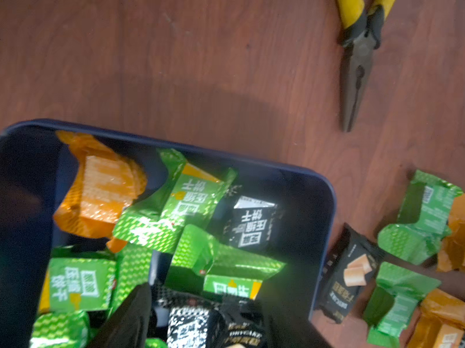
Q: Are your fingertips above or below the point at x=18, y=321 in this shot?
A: above
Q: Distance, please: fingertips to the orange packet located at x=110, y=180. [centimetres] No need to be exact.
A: 9 centimetres
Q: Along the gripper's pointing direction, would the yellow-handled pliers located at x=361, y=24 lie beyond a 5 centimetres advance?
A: yes
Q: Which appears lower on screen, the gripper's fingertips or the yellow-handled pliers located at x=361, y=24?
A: the gripper's fingertips
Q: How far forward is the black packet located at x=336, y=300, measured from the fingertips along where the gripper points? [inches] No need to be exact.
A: 2 inches
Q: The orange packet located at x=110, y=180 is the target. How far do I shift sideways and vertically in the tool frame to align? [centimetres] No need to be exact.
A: 7 centimetres to the left, 3 centimetres up
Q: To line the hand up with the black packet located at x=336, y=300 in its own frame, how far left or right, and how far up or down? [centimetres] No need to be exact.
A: 12 centimetres to the right, 9 centimetres down
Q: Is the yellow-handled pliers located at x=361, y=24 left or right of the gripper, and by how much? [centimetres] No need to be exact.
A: 12 centimetres to the right
